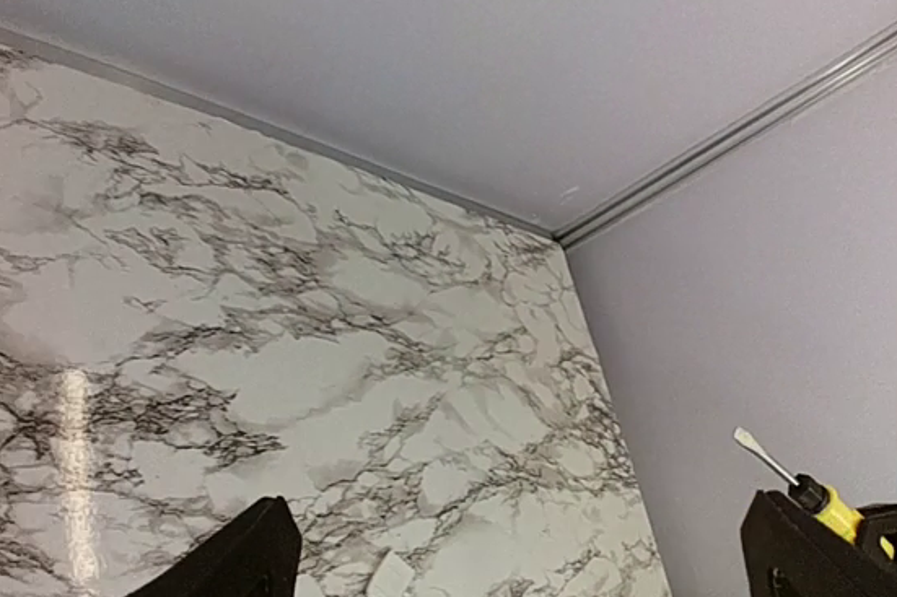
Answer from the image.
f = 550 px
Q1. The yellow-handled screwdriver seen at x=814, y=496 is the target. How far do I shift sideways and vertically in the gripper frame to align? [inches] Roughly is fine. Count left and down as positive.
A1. [-5, 4]

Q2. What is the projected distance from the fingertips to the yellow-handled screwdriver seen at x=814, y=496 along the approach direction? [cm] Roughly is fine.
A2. 8

